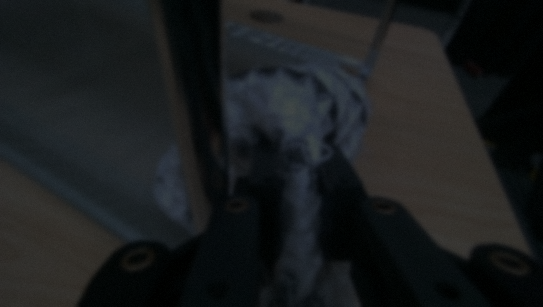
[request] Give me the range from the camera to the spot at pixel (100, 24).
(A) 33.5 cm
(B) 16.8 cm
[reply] A
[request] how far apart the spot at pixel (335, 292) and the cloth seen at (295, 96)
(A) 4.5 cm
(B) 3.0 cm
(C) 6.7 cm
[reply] C
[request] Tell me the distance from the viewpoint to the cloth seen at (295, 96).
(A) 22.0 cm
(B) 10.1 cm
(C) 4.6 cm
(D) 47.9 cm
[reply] B
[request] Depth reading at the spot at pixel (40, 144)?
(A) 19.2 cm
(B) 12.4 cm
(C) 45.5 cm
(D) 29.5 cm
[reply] A
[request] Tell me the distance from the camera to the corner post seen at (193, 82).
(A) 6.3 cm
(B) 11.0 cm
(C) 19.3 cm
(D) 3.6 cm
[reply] A
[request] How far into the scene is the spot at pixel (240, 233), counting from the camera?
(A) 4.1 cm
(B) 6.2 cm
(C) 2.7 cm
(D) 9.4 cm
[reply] B
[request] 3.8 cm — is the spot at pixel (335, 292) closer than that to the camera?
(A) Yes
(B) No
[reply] B
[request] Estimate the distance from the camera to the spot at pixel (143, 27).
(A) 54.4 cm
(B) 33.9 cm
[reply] B
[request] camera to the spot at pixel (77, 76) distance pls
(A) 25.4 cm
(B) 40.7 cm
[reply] A
